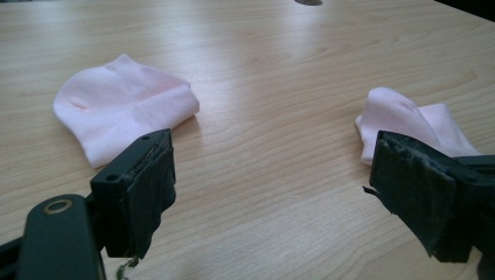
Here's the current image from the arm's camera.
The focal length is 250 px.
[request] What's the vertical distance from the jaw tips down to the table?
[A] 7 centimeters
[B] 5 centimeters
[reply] [B]
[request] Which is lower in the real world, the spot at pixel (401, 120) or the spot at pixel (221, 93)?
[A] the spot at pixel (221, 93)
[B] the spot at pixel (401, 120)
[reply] [A]
